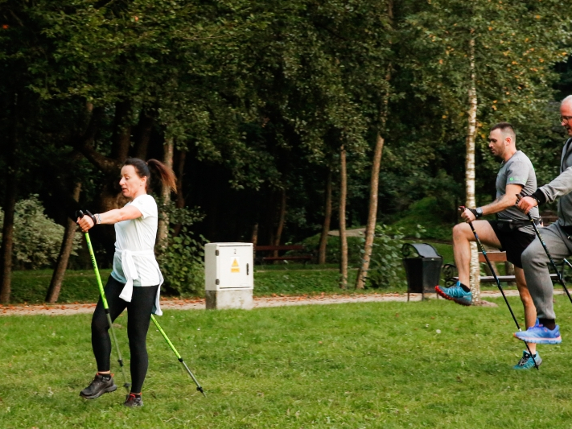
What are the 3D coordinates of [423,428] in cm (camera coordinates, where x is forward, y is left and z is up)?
(630, -93, -145)

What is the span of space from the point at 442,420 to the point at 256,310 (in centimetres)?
851

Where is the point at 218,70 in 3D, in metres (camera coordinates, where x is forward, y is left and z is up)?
(17.74, 1.27, 2.70)

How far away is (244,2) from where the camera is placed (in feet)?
55.7

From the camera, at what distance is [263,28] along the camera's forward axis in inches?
676

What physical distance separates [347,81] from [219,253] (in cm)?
701

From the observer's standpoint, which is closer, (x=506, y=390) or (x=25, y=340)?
(x=506, y=390)

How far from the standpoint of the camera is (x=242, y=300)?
15620 millimetres

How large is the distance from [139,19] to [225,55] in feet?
7.16

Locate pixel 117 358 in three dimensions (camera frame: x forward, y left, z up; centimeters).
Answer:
(1025, 182, -156)

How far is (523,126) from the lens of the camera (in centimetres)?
2884

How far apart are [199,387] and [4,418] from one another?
61.4 inches

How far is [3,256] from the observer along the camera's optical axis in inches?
883

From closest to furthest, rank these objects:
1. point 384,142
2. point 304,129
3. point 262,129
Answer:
1. point 304,129
2. point 384,142
3. point 262,129

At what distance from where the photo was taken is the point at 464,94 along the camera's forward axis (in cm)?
1592

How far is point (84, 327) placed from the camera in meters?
12.9

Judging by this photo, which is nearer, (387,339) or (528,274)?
(528,274)

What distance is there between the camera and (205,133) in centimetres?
1866

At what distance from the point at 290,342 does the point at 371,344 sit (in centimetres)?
97

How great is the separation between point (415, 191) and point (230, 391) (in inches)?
1408

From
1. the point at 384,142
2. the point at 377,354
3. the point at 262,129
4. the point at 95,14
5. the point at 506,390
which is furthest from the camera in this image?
the point at 262,129

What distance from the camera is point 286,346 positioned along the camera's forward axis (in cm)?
1070
